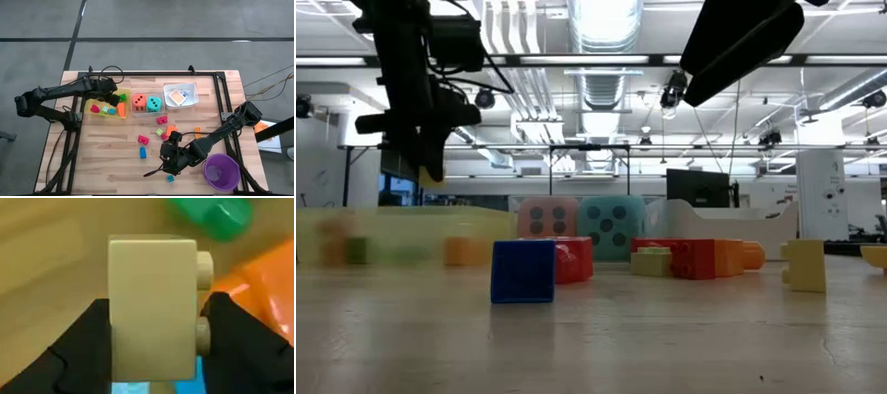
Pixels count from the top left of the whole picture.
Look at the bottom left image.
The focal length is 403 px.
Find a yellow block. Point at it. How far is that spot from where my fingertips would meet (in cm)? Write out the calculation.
Where the fingertips would meet: at (151, 312), depth: about 11.0 cm
Yellow block: at (153, 307), depth: about 8.8 cm
Ahead = object depth - fingertip depth = 8.8 - 11.0 = -2.2 cm
Right of the fingertips: about -0.2 cm
Down from the fingertips: about -0.5 cm
Total distance = sqrt(ahead^2 + right^2 + down^2) = sqrt((-2.2)^2 + (-0.2)^2 + (-0.5)^2) = 2.3 cm
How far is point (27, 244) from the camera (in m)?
0.228
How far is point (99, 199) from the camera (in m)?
0.227
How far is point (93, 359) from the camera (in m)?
0.071
